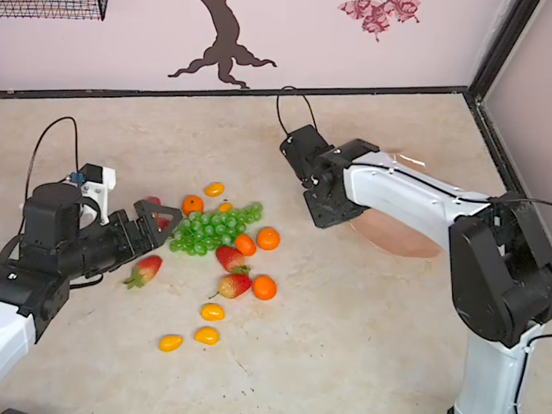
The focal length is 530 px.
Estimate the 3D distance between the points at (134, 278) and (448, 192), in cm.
55.9
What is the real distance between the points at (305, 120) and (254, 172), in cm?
19.2
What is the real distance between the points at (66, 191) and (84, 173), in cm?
10.1
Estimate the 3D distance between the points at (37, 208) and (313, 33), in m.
0.78
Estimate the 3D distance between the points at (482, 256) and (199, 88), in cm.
83.5
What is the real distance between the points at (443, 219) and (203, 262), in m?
0.50
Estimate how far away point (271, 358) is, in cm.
85.9
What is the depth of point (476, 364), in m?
0.60
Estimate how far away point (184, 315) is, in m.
0.91
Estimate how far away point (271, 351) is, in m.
0.86
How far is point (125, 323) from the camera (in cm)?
89.9
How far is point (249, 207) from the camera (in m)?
1.01
